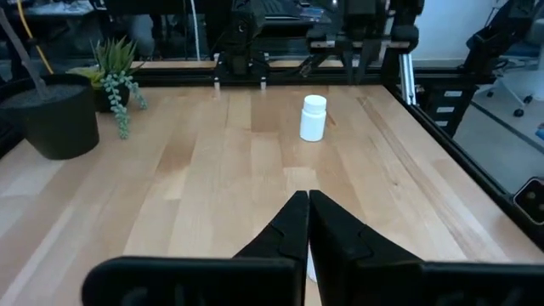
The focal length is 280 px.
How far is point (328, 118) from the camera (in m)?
0.53
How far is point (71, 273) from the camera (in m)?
0.27
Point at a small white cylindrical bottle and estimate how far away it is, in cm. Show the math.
Pixel: (314, 110)
Edges: (311, 141), (315, 95)
Apparent span = √((315 − 311)² + (141 − 95)²) = 46 px
Physical span ≈ 7.5 cm
Depth = focal length × physical span ÷ apparent span = 280 × 7.5 ÷ 46 = 45.7 cm
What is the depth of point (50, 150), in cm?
39.2
